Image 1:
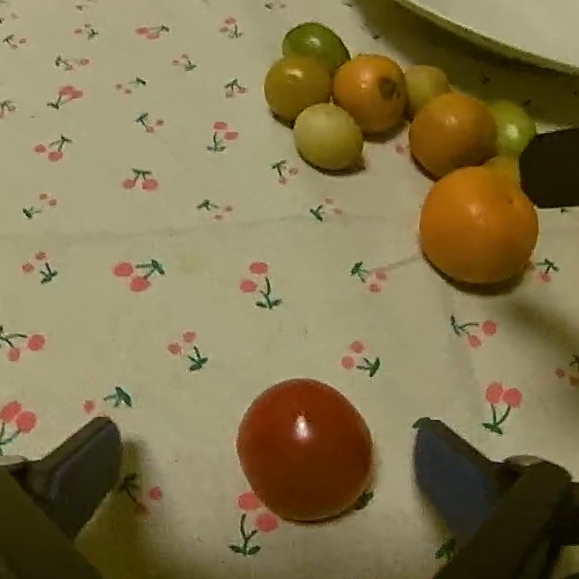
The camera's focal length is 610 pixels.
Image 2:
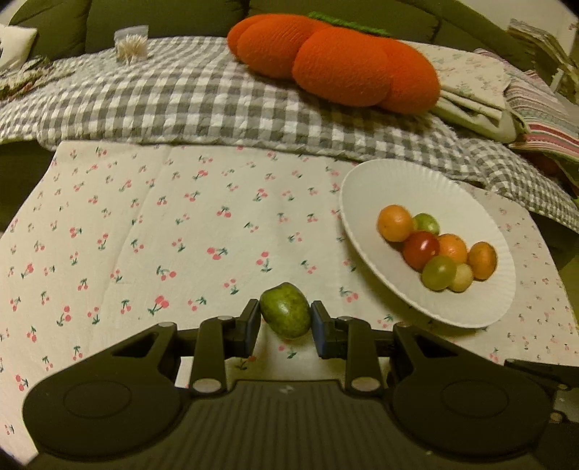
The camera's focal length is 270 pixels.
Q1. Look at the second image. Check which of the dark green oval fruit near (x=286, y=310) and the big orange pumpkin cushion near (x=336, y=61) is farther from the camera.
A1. I think the big orange pumpkin cushion.

